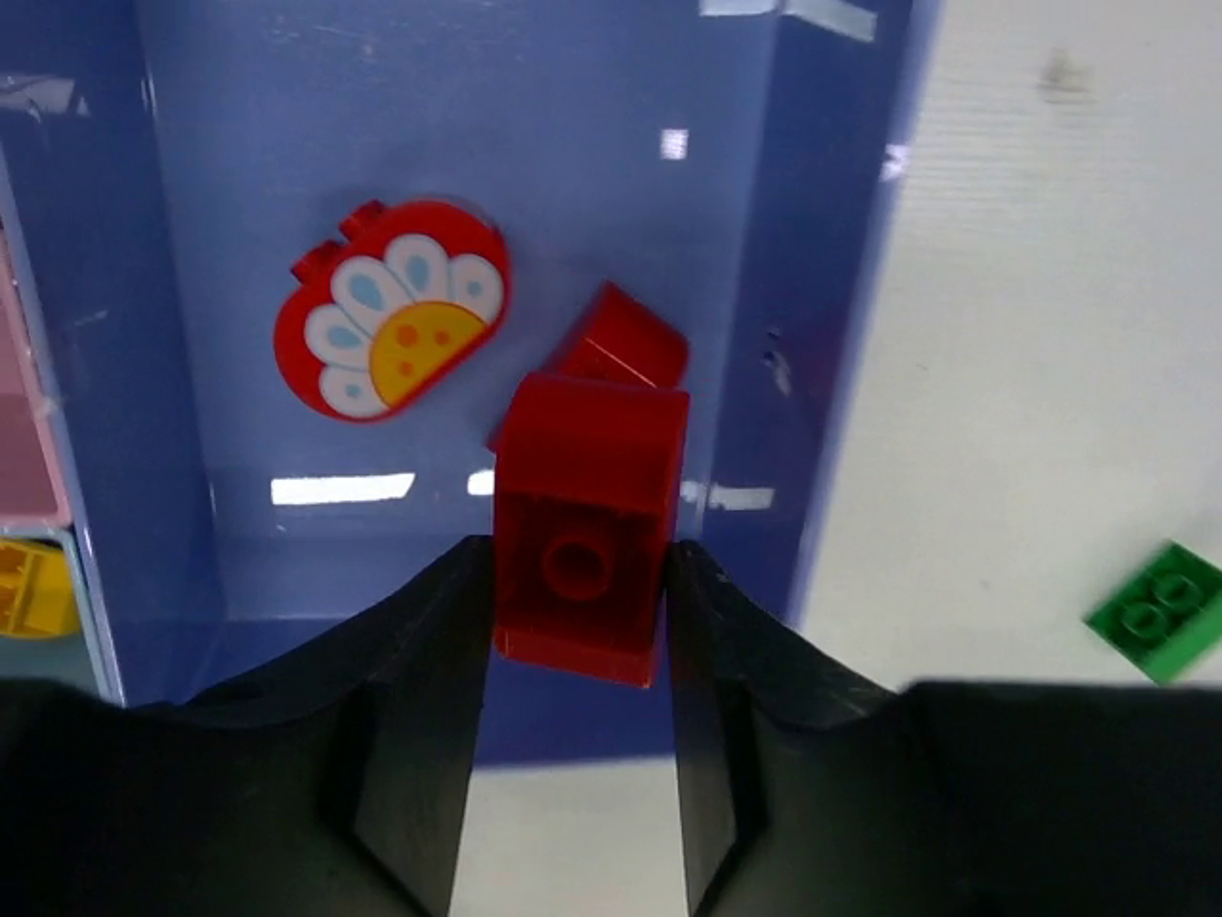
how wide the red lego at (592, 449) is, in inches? 1.2 inches
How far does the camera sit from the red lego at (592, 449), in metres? 0.129 metres
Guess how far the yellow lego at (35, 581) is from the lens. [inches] 8.1 inches
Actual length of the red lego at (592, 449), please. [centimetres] 5.5 centimetres
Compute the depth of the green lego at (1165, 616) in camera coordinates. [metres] 0.287 metres
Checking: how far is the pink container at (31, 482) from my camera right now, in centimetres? 14.9 centimetres
